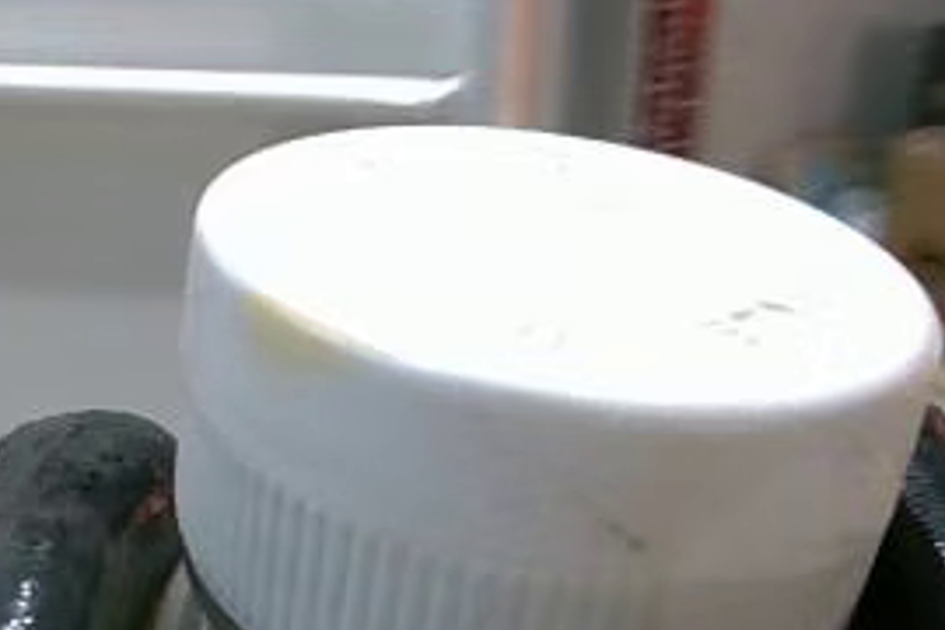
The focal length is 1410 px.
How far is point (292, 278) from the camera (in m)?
0.064
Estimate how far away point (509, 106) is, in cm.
45.9
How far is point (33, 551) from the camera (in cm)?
7.1
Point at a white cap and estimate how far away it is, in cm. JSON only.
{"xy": [561, 407], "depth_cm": 5.7}
